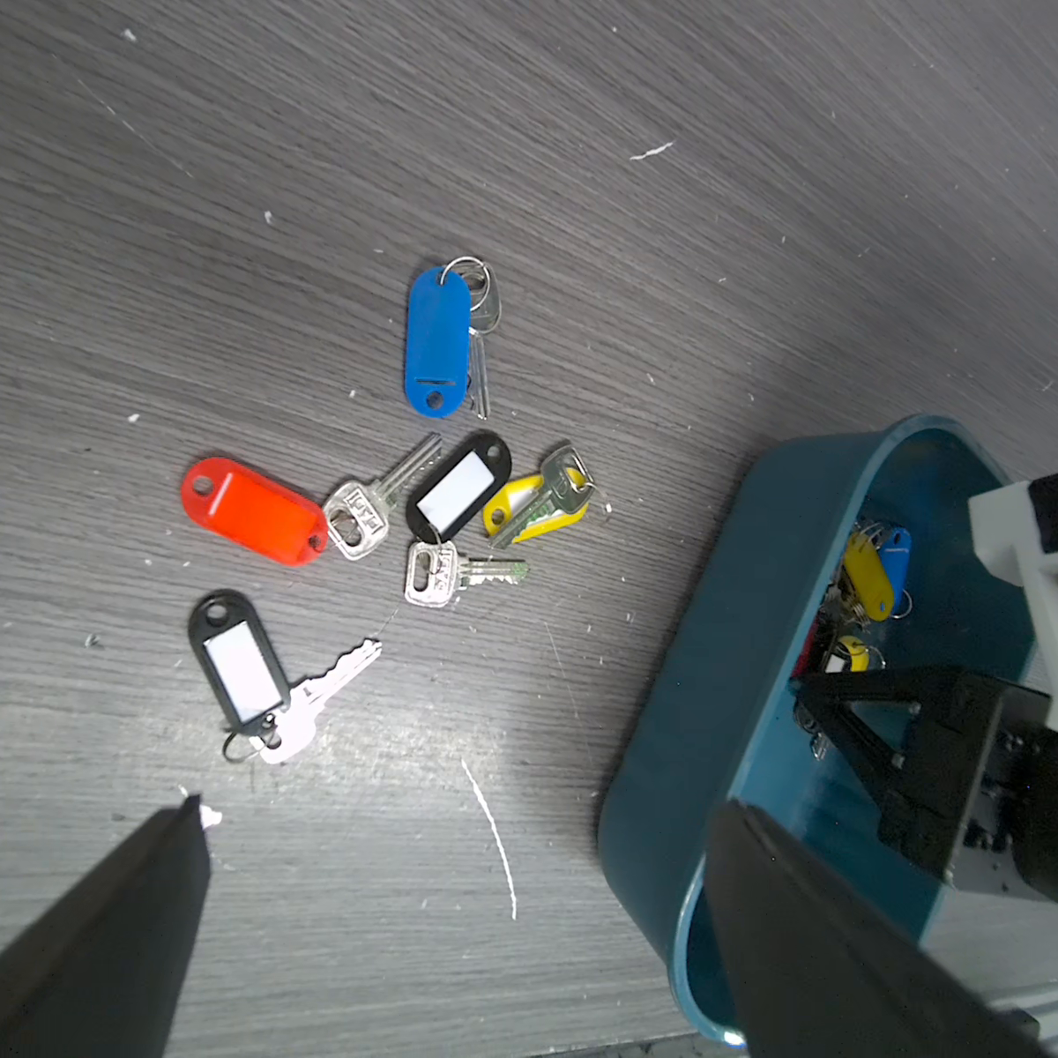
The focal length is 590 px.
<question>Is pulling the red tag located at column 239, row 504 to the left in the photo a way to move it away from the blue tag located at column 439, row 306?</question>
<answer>Yes.</answer>
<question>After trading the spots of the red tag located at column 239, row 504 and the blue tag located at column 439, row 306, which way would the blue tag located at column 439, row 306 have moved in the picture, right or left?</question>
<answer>Left.</answer>
